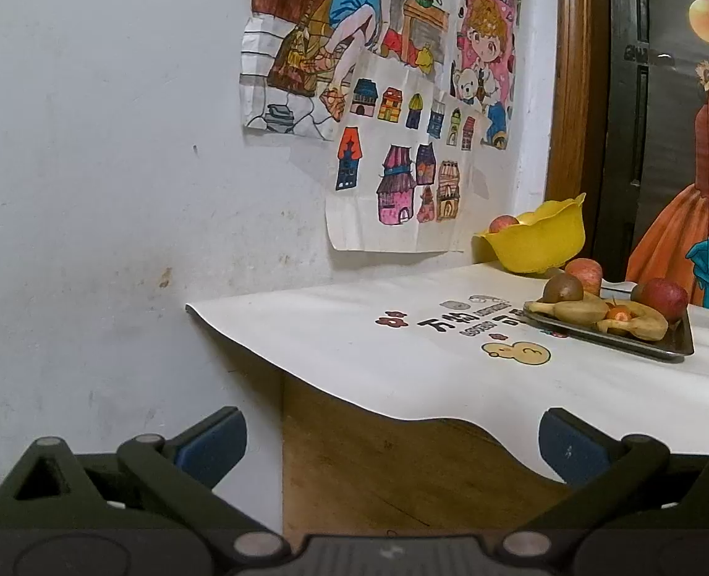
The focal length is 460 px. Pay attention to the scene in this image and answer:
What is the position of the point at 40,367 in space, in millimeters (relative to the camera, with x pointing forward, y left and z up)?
(320, 270, -65)

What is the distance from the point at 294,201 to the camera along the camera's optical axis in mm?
502

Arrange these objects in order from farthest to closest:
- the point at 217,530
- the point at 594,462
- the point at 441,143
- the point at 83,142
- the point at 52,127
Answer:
the point at 441,143 → the point at 83,142 → the point at 52,127 → the point at 594,462 → the point at 217,530

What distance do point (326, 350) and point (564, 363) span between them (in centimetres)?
20.9

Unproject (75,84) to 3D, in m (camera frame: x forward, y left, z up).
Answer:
(0.292, 0.228, 0.163)

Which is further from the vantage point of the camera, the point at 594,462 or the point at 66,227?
the point at 66,227

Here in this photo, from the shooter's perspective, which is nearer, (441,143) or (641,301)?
(641,301)

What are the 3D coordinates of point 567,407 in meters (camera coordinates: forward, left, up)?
(0.288, -0.148, -0.084)

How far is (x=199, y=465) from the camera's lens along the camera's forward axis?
10.7cm

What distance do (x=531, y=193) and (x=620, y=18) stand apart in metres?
0.60

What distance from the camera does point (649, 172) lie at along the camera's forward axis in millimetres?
963

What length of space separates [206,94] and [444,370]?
32.4 centimetres

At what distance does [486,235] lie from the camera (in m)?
0.80

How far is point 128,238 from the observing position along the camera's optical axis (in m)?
0.37

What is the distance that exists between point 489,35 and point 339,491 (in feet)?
2.60

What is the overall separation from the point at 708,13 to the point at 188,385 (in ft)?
4.72

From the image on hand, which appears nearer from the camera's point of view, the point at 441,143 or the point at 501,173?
the point at 441,143

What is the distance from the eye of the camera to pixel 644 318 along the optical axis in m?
0.43

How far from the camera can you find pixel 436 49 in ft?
2.06

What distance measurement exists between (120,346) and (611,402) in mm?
415

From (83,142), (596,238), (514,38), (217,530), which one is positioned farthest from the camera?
(596,238)

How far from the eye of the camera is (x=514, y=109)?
2.870 ft

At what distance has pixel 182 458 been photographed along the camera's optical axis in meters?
0.10
